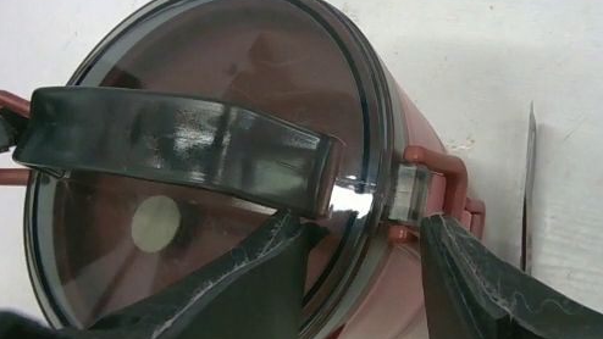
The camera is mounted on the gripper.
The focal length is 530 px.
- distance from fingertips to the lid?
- 87 millimetres
